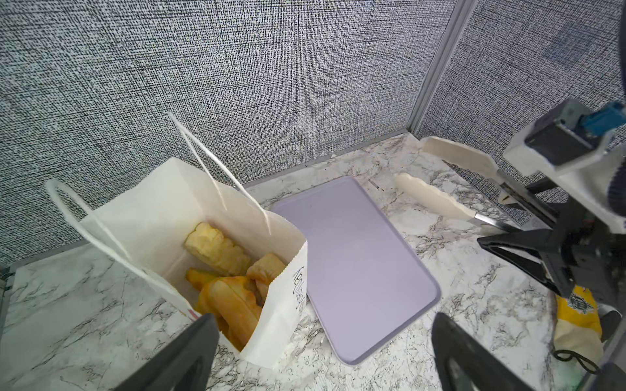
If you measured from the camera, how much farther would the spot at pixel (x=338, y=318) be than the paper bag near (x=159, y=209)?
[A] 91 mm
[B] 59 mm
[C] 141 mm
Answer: C
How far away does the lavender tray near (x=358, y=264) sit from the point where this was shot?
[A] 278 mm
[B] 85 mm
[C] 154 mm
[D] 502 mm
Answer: D
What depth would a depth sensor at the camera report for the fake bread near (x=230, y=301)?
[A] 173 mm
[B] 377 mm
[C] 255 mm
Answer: C
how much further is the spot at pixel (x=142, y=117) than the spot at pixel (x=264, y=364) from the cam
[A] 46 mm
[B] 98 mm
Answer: B
